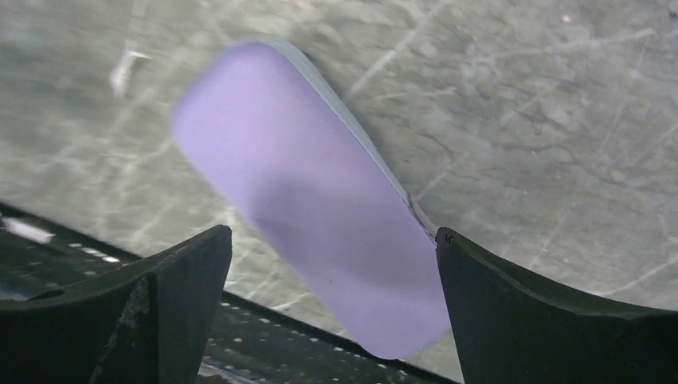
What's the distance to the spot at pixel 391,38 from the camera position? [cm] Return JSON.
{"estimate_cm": 18.9}

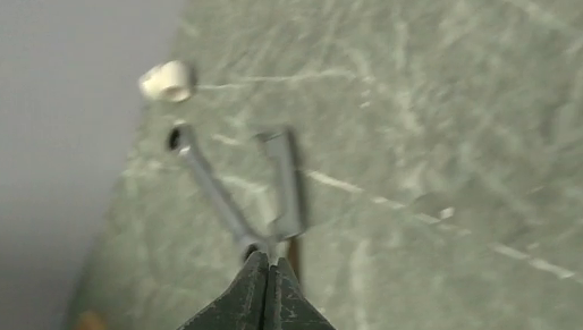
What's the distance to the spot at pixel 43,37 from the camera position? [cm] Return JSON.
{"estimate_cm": 55.7}

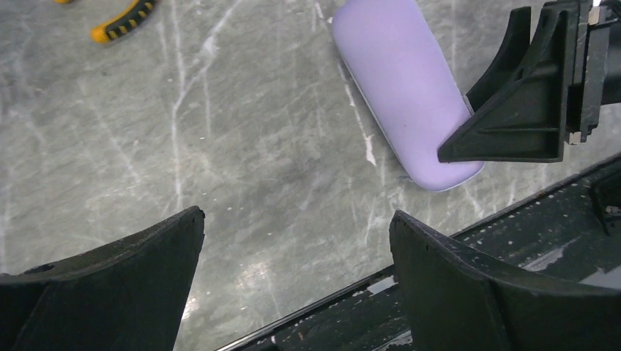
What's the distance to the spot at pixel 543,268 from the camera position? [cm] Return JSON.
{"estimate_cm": 36.5}

